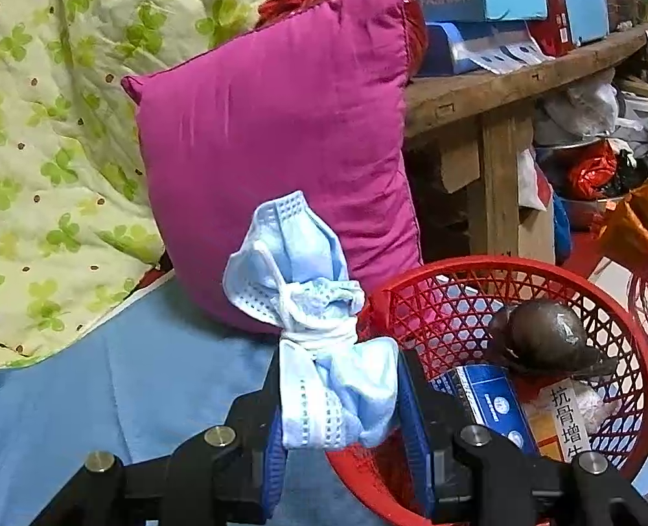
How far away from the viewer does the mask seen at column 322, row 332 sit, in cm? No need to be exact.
11 cm
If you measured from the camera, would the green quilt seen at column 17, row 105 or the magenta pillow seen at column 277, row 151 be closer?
the magenta pillow
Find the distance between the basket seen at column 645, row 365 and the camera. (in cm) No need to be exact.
20 cm
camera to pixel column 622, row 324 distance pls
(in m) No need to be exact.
0.23 m
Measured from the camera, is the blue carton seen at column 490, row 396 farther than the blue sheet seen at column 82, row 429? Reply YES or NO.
NO
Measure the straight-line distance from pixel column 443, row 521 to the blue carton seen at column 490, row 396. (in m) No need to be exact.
0.17 m
